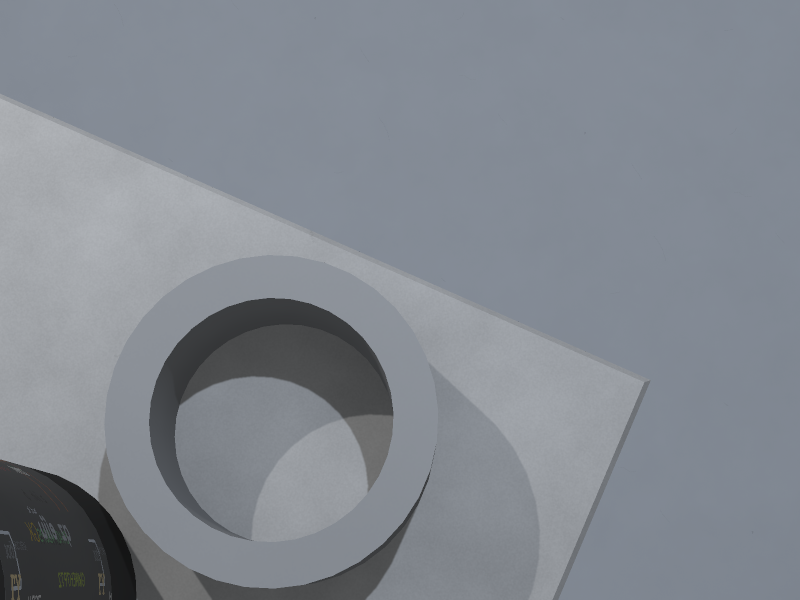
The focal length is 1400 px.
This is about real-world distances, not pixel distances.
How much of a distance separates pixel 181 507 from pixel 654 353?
74.1 centimetres

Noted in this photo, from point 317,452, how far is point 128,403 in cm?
7.5

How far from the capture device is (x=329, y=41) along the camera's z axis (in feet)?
3.844

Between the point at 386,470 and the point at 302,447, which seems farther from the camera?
the point at 302,447

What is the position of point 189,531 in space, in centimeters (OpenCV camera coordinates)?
(-6.4, 7.1, 42.9)

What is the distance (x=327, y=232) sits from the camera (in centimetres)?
114.0

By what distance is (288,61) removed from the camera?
1169 millimetres

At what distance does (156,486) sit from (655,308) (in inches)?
29.57

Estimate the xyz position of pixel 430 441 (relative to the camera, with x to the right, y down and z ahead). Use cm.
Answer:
(0.9, 4.4, 43.3)

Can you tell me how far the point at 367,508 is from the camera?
42.9 cm

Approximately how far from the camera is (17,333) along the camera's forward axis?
490 mm

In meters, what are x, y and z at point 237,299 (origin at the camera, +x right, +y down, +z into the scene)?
(-0.051, 0.000, 0.442)

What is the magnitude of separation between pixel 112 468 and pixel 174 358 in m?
0.040

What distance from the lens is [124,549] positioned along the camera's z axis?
468 millimetres

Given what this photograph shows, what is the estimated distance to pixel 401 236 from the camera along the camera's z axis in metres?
1.139

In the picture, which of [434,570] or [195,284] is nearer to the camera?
[195,284]

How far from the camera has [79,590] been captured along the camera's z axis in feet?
1.286

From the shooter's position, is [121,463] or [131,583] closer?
[121,463]

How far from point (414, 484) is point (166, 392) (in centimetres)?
8.9

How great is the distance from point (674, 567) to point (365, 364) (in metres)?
0.668

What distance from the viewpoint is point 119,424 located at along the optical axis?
43.5 centimetres
